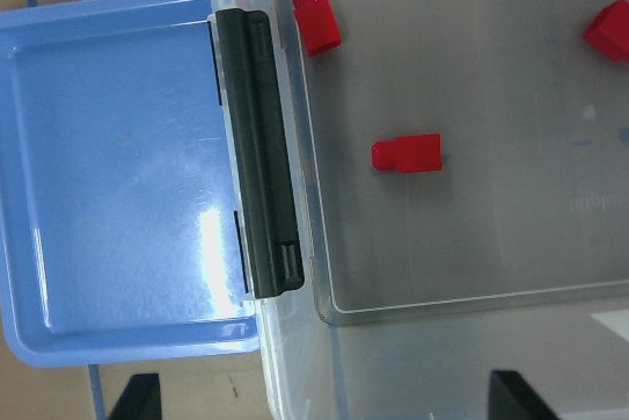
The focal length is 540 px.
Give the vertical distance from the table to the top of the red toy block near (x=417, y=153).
4 centimeters
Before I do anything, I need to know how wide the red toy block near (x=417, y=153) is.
3 centimeters
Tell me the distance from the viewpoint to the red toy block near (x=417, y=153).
45 centimeters
